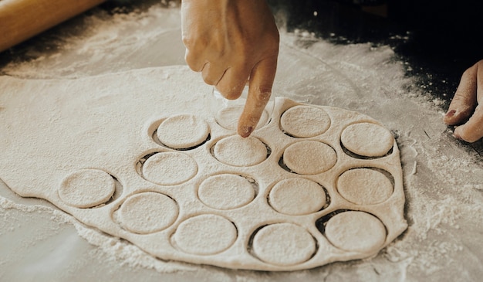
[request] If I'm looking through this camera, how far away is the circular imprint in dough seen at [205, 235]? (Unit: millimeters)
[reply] 786 mm
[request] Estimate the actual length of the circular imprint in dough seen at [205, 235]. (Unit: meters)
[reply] 0.063 m
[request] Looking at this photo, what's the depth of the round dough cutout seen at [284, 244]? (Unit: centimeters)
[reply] 77.6 cm
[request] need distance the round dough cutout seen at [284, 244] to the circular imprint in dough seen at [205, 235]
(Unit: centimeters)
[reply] 7.9 cm
